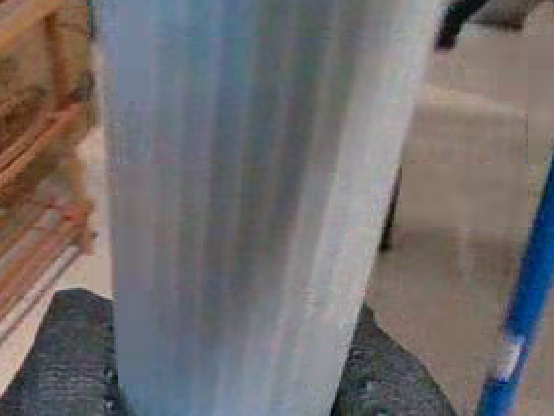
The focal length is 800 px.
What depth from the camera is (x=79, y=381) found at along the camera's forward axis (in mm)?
67

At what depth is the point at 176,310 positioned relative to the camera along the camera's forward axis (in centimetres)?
6.2

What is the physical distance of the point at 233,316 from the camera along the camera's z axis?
0.061 metres

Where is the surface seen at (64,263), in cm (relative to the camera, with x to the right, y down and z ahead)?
(-33.7, 8.7, 121.9)

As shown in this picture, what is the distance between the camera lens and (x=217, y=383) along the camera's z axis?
64 millimetres

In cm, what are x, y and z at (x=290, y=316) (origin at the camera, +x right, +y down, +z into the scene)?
(0.1, 0.8, 6.2)

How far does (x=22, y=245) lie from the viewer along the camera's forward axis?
4.019 ft

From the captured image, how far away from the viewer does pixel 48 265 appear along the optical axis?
118.1cm

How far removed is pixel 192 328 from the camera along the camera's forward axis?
6.2 cm

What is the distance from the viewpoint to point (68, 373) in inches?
2.67

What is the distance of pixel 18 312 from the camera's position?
1.125 m
